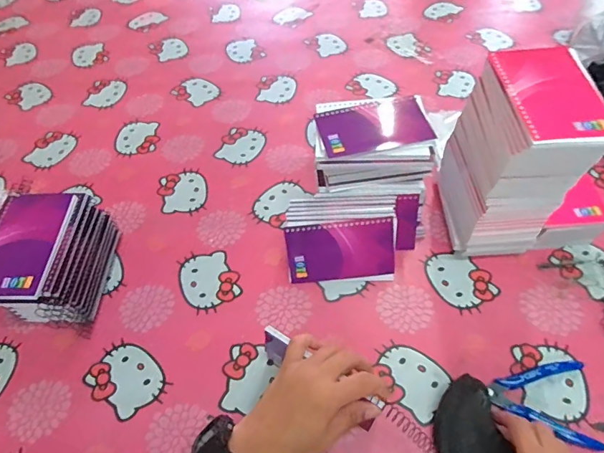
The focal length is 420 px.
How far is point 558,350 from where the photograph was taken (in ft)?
1.58

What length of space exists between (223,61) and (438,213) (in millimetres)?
513

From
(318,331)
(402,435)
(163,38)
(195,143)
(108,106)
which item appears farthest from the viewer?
(163,38)

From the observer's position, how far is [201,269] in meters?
0.56

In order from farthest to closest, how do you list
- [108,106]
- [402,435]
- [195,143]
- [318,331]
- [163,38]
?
[163,38] > [108,106] > [195,143] > [318,331] > [402,435]

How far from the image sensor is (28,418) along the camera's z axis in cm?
45.3

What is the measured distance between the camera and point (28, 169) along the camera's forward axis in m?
0.67

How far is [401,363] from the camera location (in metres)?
0.48

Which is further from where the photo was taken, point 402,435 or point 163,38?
point 163,38

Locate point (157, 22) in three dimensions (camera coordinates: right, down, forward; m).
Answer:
(-0.319, -0.449, 0.924)

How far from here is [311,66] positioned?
0.81 meters

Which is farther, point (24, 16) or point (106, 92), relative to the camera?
point (24, 16)

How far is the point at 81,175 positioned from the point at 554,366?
68.5 centimetres

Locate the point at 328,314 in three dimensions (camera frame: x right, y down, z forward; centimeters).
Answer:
(3.2, 10.7, 51.6)

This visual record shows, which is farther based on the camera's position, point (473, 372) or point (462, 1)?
point (462, 1)

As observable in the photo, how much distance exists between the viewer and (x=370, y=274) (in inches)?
20.95

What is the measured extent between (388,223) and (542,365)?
8.85 inches

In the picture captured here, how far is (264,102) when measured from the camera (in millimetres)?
750

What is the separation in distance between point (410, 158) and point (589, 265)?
272 millimetres

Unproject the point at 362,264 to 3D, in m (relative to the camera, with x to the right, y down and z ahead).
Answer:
(0.074, 0.047, 0.527)

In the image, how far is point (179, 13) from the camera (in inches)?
37.49

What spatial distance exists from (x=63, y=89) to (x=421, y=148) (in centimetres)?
68.5

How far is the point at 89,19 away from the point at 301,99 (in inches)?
22.51
